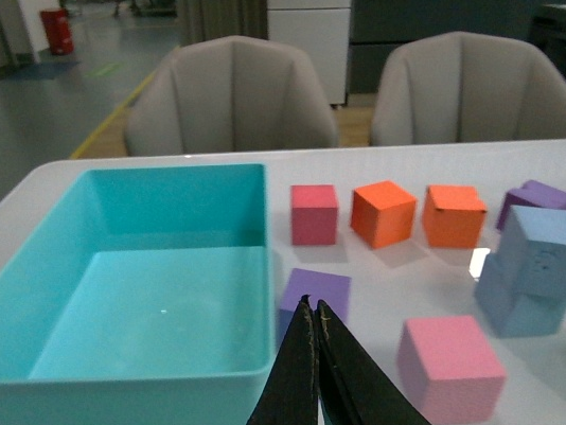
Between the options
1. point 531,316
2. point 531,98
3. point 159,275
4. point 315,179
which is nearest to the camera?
point 531,316

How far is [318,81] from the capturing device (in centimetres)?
94.8

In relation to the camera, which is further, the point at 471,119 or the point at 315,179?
the point at 471,119

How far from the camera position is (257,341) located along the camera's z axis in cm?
42.0

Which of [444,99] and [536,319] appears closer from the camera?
[536,319]

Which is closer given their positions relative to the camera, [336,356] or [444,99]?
[336,356]

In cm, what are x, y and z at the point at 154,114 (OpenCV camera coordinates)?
(-29.2, -22.1, 94.3)

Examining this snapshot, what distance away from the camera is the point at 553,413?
0.361 m

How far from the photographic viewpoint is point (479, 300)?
0.460 m

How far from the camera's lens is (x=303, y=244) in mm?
552

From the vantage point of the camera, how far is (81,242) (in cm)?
50.0

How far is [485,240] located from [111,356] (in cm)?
47.5

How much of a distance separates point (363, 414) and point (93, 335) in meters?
0.426

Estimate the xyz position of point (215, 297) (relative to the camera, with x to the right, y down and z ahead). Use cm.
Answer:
(-7.6, 9.5, 47.4)

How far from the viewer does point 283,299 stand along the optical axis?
38.3 centimetres

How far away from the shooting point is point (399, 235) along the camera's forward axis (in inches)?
21.89

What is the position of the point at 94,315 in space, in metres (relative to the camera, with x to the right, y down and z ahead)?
(-0.205, 0.112, 0.450)

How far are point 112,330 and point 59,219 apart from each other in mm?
135

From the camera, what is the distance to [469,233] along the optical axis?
53.7 cm

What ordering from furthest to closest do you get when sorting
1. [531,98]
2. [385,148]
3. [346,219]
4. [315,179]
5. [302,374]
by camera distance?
[531,98] > [385,148] > [315,179] > [346,219] > [302,374]

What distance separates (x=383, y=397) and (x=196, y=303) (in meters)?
0.419

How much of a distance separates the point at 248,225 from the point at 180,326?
0.178 m

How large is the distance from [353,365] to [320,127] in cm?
86.1
